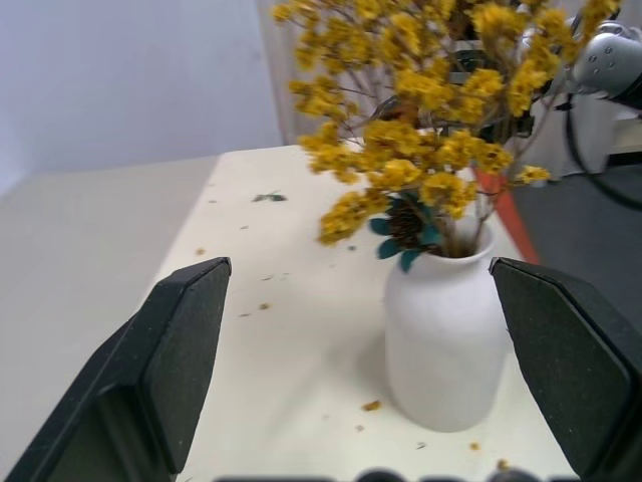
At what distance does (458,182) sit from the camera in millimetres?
170

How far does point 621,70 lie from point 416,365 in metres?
0.271

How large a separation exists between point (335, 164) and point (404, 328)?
0.115m

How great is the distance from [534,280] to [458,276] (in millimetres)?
132

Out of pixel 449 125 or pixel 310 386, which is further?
pixel 310 386

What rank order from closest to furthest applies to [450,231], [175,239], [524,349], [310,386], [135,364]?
[135,364]
[524,349]
[450,231]
[310,386]
[175,239]

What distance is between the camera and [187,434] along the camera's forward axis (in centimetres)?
7.2

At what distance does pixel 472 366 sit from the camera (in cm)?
23.2

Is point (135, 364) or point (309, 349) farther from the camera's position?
point (309, 349)

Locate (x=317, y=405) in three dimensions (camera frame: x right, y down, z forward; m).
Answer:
(-0.003, 0.120, 0.292)

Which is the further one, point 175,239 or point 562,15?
point 175,239

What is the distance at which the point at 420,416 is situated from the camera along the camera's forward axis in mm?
268

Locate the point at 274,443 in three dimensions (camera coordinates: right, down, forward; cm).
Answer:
(-3.3, 13.9, 27.2)

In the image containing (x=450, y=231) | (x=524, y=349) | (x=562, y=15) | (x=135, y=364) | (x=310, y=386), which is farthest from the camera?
(x=310, y=386)

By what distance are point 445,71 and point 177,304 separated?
0.468 ft

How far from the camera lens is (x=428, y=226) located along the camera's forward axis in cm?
20.9

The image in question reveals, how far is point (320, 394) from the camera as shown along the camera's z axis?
0.300 metres

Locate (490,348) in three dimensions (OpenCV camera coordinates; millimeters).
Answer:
(96, 61, 226)

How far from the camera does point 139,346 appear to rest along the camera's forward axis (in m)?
0.063

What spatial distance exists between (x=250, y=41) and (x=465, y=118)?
92.2 cm

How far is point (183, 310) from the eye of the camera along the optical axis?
0.237 ft

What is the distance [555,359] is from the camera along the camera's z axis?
0.250ft

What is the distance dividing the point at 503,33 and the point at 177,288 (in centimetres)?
15.6
